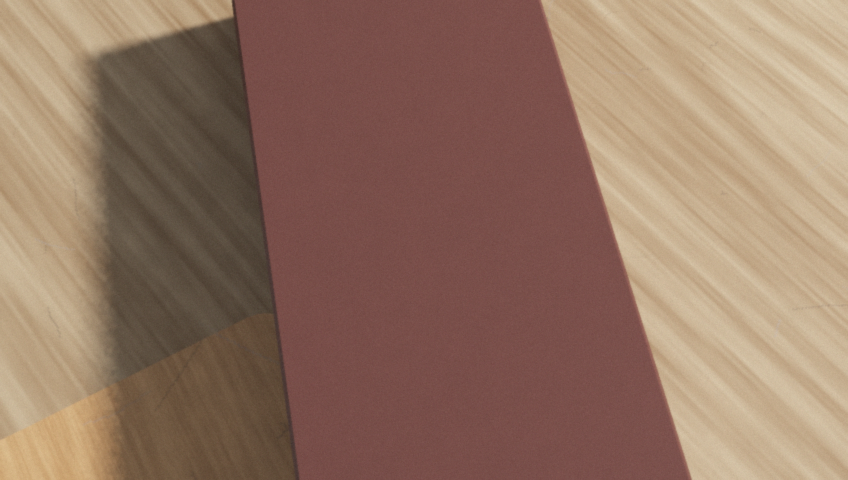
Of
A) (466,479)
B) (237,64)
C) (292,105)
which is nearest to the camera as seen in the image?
(466,479)

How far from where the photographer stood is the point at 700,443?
24.4 cm

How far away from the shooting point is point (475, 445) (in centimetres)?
21.2

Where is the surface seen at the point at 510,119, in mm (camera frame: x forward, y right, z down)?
(249, 19, -26)

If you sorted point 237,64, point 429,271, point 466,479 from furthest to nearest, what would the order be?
point 237,64 > point 429,271 > point 466,479

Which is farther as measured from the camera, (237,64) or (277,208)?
(237,64)

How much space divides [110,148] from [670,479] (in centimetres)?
15.9

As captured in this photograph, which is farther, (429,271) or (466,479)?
(429,271)

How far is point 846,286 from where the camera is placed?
26.3 cm

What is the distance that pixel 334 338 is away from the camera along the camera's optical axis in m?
0.22

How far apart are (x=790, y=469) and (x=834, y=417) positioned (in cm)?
1.6

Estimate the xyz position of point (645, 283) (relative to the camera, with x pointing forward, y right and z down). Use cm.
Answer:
(26.4, 5.1, 1.0)

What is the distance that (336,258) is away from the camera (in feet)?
0.76

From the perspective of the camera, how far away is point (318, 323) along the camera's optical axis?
225mm

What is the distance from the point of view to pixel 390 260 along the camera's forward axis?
9.12 inches

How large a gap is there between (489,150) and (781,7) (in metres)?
0.11

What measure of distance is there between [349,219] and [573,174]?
0.05m

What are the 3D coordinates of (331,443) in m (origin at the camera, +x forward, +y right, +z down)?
(0.212, -0.017, 0.038)

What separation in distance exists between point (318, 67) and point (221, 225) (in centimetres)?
4.6

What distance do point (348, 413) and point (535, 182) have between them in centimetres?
6.4

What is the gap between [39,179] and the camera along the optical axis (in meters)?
0.28

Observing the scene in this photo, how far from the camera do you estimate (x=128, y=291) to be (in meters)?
0.26
